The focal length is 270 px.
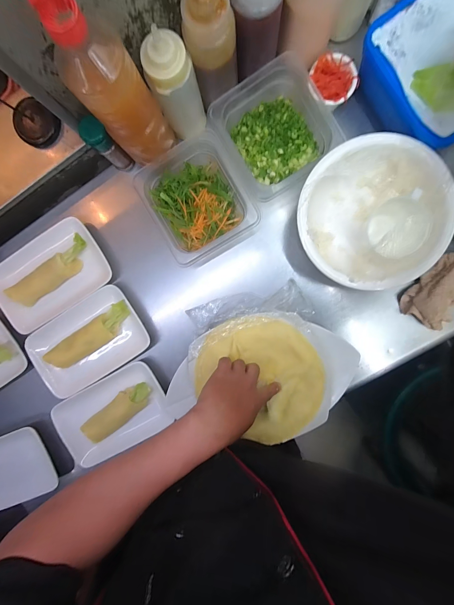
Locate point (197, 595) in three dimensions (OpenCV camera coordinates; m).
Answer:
(-0.023, 0.223, 0.207)

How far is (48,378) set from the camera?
0.511 metres

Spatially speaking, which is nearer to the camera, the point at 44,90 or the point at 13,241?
the point at 44,90

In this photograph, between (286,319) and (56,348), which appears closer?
(286,319)

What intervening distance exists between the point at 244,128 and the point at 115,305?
38.2 centimetres

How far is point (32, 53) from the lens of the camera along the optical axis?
0.949 feet

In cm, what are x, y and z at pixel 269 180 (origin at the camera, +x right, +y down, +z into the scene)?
(7.1, -20.5, 45.7)

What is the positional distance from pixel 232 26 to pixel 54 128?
30.2 centimetres

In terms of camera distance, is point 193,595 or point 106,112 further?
point 106,112

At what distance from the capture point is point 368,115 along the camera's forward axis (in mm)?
454

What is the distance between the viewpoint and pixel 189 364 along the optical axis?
1.565ft

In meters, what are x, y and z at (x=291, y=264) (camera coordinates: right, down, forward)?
(0.115, -0.069, 0.488)

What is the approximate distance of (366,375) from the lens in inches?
19.52

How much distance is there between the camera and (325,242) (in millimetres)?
449

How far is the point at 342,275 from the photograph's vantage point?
413mm

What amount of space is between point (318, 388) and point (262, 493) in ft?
0.713

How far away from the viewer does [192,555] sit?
0.241 metres

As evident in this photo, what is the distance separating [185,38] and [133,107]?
0.111m

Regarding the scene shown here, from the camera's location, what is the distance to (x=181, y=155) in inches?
17.59

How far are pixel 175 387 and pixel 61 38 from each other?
1.525 feet

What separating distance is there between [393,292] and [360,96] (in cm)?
33.3

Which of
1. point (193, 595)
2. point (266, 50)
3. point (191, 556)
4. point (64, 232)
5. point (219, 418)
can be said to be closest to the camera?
point (193, 595)

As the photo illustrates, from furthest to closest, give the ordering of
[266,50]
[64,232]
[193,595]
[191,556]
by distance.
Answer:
[64,232] → [266,50] → [191,556] → [193,595]
